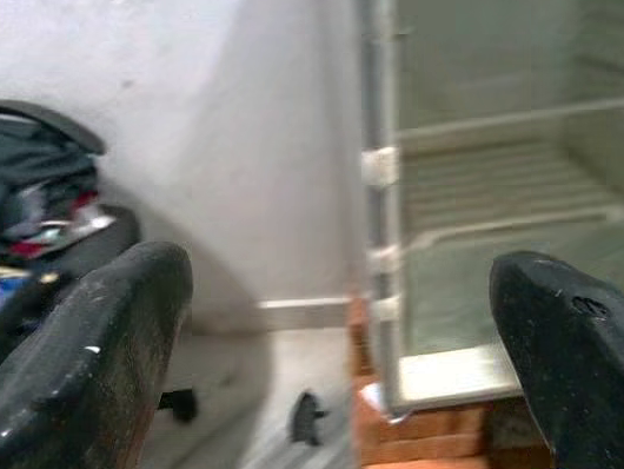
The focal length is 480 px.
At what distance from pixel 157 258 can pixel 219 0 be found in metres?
0.88

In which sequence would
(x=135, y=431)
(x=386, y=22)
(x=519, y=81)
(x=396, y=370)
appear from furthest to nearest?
(x=519, y=81), (x=396, y=370), (x=386, y=22), (x=135, y=431)

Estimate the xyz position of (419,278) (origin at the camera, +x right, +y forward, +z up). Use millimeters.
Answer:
(161, 720, -66)

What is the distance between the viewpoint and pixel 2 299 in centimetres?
63.5

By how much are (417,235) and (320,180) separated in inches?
14.62

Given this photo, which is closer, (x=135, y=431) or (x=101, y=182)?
(x=135, y=431)

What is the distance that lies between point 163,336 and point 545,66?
35.33 inches

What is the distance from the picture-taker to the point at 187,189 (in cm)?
103.1

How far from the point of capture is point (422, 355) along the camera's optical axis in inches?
31.49

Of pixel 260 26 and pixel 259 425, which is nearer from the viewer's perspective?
pixel 260 26

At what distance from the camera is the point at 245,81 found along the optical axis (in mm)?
915

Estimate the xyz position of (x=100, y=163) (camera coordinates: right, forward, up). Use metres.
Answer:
(-0.448, 1.008, 0.151)

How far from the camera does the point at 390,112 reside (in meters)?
0.50

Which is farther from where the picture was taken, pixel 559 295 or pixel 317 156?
pixel 317 156

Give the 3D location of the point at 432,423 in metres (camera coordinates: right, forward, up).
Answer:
(0.200, 0.791, -0.314)

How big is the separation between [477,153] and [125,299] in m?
0.88

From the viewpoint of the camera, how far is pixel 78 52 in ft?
2.94

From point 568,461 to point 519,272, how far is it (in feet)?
0.10

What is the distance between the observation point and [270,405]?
1.03m

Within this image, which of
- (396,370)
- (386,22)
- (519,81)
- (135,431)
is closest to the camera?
(135,431)

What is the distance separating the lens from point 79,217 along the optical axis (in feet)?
2.69

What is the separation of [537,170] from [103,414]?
85.0 cm

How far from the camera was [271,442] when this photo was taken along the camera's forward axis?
96.3 cm
